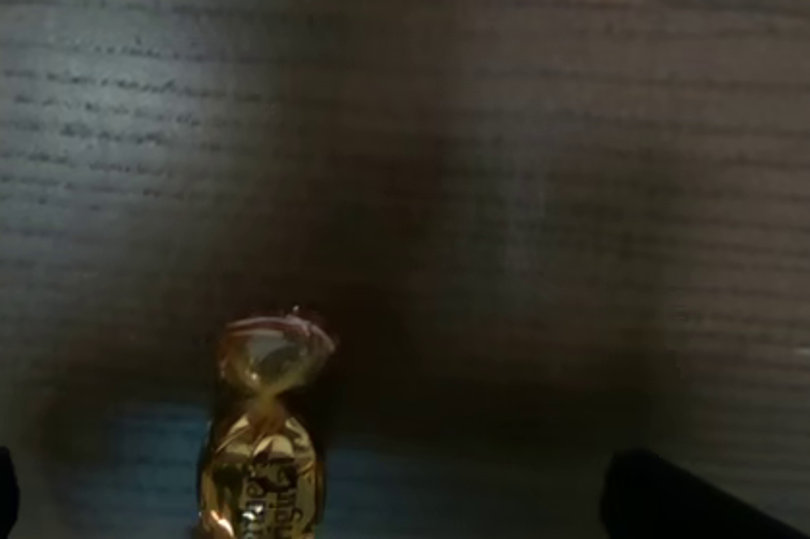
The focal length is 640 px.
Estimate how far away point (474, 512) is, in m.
0.115
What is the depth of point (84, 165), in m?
0.101
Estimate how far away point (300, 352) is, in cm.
10.2
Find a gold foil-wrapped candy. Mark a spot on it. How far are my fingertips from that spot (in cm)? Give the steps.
Where the fingertips would meet: pixel (317, 449), depth ≈ 9.9 cm
Gold foil-wrapped candy: pixel (261, 462), depth ≈ 9.9 cm
Ahead = object depth - fingertip depth = 9.9 - 9.9 = 0.0 cm
Right of the fingertips ≈ -0.9 cm
Down from the fingertips ≈ 0.2 cm
Straight-line distance = √(ahead² + right² + down²) = √(0.0² + (-0.9)² + 0.2²) = 0.9 cm
